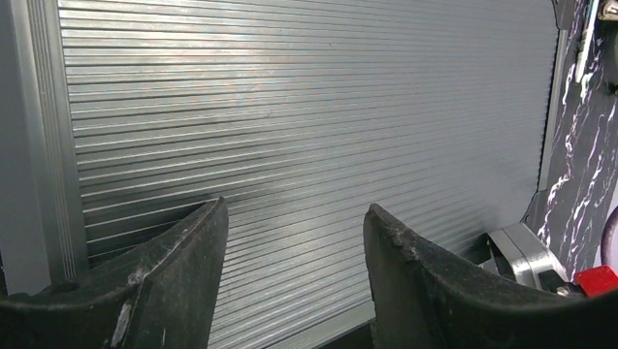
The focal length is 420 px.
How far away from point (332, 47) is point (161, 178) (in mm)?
82

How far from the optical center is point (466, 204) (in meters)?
0.248

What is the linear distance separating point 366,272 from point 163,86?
13.0 cm

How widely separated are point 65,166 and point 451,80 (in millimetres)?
179

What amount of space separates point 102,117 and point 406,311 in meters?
0.097

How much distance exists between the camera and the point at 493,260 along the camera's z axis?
0.898 ft

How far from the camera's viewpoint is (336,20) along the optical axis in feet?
0.529

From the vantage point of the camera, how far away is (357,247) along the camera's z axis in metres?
0.197

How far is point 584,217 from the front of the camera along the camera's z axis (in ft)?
2.161

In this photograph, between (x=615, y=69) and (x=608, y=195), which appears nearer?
(x=615, y=69)

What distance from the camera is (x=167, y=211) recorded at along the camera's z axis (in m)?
0.137

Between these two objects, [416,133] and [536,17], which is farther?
[536,17]

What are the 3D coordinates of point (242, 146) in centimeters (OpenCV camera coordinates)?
(-2.4, -1.0, 14.9)

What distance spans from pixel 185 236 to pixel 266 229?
0.060 m

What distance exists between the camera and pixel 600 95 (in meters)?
0.596

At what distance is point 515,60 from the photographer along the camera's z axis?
0.815ft

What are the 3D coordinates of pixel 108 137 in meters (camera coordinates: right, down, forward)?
(-0.059, -0.011, 0.121)

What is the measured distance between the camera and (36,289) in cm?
12.0

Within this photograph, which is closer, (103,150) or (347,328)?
(103,150)

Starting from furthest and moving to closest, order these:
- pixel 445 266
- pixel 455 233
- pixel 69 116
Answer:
pixel 455 233, pixel 69 116, pixel 445 266

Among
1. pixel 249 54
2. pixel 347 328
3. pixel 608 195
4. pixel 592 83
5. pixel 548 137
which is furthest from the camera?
pixel 608 195

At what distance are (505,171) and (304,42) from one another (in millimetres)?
177

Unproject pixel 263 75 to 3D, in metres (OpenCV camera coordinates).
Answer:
(-0.016, -0.035, 0.148)
